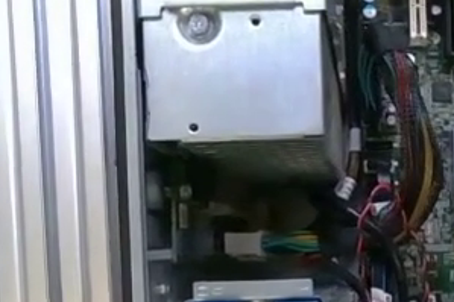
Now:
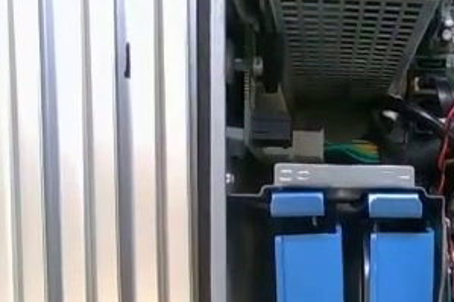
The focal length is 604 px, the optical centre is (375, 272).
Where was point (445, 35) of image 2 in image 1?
[390, 121]
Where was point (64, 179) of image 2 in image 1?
[61, 263]
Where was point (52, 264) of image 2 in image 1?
out of view
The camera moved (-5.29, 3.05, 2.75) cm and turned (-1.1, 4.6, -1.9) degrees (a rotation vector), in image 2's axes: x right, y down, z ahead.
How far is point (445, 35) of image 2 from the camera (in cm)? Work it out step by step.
Match in image 1: (390, 121)
Lens distortion: small
Corrected for the turn = (390, 121) rotated by (1.1, -4.6, 1.9) degrees = (347, 108)
Disparity in x = 347 - 445 = -98 px
Pixels from centre = 347 - 375 = -28 px
Depth = (focal length × move right - pixels from centre × move ahead) / disparity = (604 × (-5.29) - (-28) × 2.75) / (-98) = (-3195.16 - (-77)) / (-98) = -3118.16 / (-98) = 31.8 cm
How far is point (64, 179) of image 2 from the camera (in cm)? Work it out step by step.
Match in image 1: (61, 263)
Lens distortion: small
Corrected for the turn = (61, 263) rotated by (1.1, -4.6, 1.9) degrees = (-3, 239)
Disparity in x = -3 - 64 = -67 px
Pixels from centre = -3 - 375 = -378 px
Depth = (focal length × move right - pixels from centre × move ahead) / disparity = (604 × (-5.29) - (-378) × 2.75) / (-67) = (-3195.16 - (-1039.5)) / (-67) = -2155.66 / (-67) = 32.2 cm
